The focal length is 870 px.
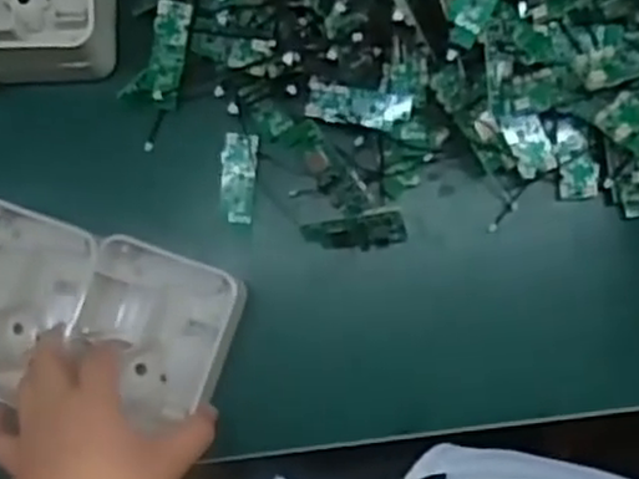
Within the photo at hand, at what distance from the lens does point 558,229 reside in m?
0.672

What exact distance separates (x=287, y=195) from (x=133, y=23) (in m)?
0.160

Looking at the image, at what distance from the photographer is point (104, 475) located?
1.538ft

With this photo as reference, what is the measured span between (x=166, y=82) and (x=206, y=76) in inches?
1.07

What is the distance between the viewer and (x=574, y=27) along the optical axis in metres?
0.559

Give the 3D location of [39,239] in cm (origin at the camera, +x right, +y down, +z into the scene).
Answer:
(-19.8, 0.0, 60.3)

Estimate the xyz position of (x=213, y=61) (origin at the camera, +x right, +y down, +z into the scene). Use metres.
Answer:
(-0.071, -0.118, 0.588)

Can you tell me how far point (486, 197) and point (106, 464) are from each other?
30.1 centimetres

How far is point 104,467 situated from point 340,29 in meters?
0.303

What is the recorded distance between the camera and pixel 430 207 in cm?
59.9

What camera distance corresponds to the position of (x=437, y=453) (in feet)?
1.429

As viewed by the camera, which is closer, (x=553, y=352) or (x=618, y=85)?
(x=618, y=85)

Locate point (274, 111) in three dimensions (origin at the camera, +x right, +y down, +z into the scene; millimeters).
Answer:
(-31, -86, 598)

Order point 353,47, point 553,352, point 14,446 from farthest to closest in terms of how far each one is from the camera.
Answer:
point 553,352 → point 353,47 → point 14,446

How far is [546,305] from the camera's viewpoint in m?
0.703

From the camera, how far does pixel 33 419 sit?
50.7cm

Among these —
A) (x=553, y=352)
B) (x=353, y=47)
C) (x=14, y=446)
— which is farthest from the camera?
(x=553, y=352)

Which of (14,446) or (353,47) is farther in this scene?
(353,47)

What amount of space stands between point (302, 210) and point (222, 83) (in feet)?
0.328

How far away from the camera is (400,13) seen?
1.783 ft

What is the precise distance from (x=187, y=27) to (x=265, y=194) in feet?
0.399

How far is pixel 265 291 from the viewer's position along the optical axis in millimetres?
618

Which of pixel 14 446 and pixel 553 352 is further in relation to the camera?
pixel 553 352
